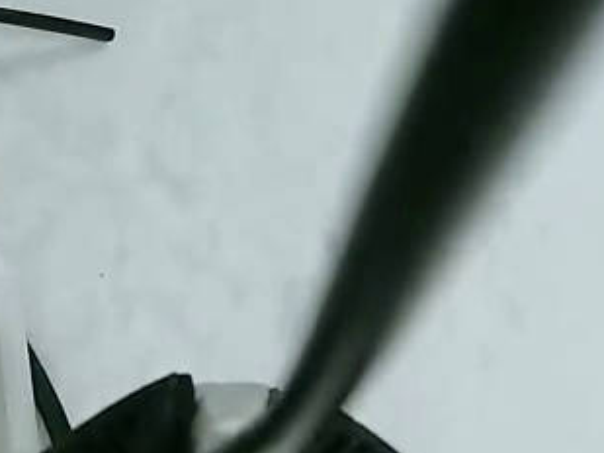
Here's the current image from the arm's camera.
Q: what is distance of the surface at <225, 321> to the camera
A: 0.219 m
Q: Would you say the surface at <53, 418> is behind the surface at <446, 286>, depth-wise, from the camera's view? True or false?
A: false
Q: Estimate depth: the surface at <329, 16>.
A: 0.255 m
Q: Camera distance of the surface at <309, 170>?
A: 0.238 m
Q: If you measured straight from the surface at <53, 418> to the surface at <309, 170> with a ruler, what would you get?
A: 0.092 m
